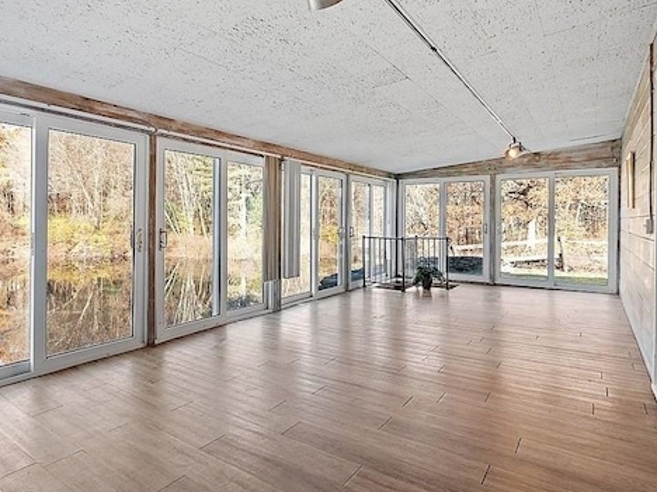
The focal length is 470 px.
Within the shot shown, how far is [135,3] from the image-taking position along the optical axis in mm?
2226

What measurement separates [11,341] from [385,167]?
20.0 feet

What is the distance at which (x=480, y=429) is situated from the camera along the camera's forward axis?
2525mm

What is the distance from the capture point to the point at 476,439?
242 centimetres

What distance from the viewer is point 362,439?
2.39 metres

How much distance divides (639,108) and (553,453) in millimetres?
3413

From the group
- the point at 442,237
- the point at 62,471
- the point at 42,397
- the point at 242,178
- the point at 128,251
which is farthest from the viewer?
the point at 442,237

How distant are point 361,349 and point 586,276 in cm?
502

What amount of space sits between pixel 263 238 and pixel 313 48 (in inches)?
110

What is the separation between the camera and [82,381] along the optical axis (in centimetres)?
314

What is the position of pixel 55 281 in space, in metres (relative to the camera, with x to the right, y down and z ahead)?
(-2.03, 0.26, 3.36)

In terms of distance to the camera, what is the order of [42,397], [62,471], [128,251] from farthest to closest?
1. [128,251]
2. [42,397]
3. [62,471]

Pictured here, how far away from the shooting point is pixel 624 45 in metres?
3.29

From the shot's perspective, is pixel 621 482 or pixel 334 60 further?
pixel 334 60

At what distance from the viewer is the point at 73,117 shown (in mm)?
3387

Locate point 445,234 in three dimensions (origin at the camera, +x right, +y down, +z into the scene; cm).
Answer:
(207, -20, 845)

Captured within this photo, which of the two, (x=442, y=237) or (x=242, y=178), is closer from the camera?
(x=242, y=178)

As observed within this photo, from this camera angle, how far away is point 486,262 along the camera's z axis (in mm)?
8199

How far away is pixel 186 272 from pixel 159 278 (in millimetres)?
349

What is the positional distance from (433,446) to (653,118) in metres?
2.68

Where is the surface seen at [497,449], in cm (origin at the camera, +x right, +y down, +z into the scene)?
(81, 99, 232)

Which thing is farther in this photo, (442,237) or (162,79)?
(442,237)

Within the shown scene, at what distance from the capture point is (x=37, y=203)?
10.4 ft
